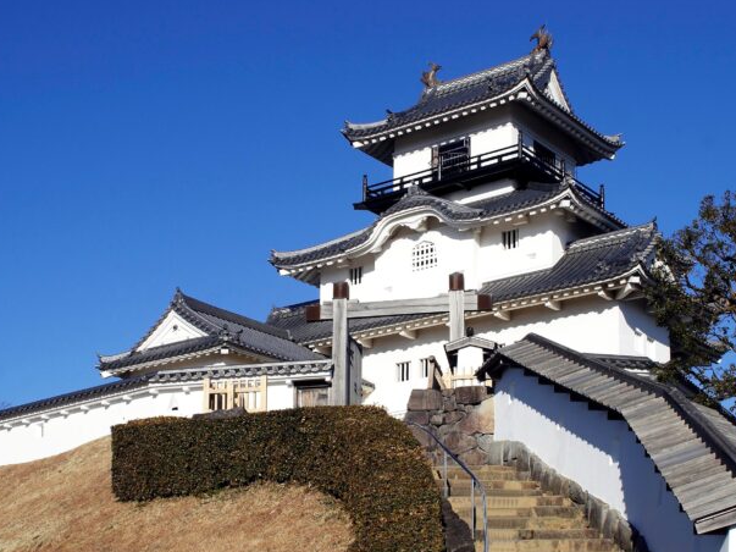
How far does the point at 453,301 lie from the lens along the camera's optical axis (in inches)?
839

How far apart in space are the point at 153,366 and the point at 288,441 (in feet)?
58.2

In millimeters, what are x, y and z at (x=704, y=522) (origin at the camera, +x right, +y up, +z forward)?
(2913, -2126, 8992)

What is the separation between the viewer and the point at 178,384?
2609 cm

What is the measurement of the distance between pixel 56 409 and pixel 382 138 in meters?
17.1

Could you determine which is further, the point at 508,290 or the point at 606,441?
the point at 508,290

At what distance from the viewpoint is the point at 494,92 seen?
119ft

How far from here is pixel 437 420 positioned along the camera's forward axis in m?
17.9

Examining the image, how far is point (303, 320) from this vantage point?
3737cm

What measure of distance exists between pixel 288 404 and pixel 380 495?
528 inches

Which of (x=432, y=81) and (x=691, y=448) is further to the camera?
(x=432, y=81)

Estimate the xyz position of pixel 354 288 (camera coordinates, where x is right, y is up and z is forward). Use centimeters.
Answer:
(-47, -45, 3638)

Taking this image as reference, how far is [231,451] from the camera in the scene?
16590 millimetres

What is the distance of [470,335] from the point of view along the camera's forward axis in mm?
21804

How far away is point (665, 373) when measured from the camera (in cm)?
2157

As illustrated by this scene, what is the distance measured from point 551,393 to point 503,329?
1683 cm

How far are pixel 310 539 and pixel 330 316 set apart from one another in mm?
8369

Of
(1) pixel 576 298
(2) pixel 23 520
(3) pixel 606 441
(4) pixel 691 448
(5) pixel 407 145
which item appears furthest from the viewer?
(5) pixel 407 145

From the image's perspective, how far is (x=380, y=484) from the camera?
13.3 meters

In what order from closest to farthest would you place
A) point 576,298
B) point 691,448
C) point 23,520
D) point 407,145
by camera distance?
point 691,448 → point 23,520 → point 576,298 → point 407,145

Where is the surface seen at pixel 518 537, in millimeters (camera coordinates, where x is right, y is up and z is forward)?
(1804, -3147, 12509)

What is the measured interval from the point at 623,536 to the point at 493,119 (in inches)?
1049
